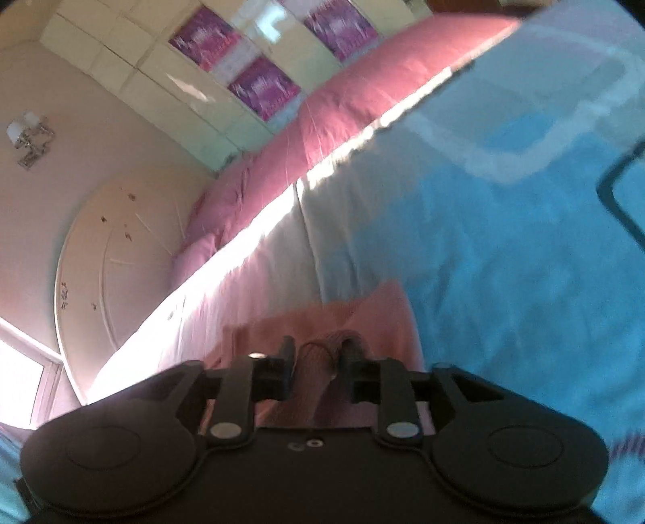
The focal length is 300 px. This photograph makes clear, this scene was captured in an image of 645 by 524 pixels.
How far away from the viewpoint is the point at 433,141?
224 mm

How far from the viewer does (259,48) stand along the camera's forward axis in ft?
5.29

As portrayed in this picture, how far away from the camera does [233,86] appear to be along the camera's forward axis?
1.79m

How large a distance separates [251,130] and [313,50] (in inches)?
30.53

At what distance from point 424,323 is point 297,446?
0.398 ft

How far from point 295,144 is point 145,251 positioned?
0.89m

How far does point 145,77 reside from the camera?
5.091ft

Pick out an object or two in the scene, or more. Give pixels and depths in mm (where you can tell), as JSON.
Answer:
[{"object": "dark cable", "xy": [608, 194]}, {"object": "sheet", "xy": [504, 250], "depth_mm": 144}]

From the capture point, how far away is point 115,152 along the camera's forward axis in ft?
4.72

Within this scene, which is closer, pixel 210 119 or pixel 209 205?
pixel 209 205

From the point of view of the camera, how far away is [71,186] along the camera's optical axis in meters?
1.10

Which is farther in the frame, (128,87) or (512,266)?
(128,87)

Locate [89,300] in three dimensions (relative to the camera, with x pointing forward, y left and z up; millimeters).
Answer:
(938, 934, -89)

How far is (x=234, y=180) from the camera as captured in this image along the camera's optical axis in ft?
5.33

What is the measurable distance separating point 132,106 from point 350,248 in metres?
2.44

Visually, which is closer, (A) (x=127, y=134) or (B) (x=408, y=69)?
(B) (x=408, y=69)

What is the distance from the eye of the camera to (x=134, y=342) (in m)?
0.55

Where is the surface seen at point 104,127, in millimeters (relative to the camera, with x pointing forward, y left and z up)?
(1413, 1446, 1001)
